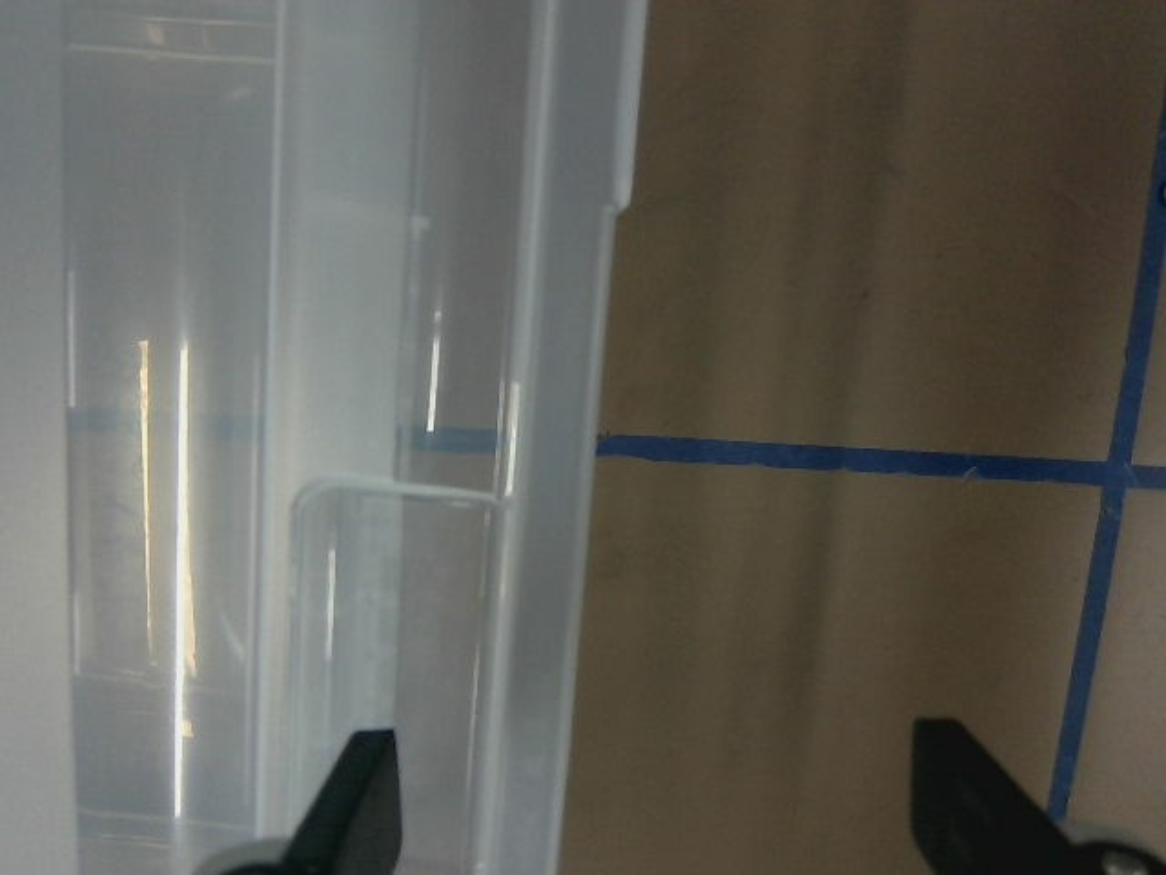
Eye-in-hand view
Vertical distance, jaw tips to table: 7 inches
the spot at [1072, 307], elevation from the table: 0 inches
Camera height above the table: 13 inches
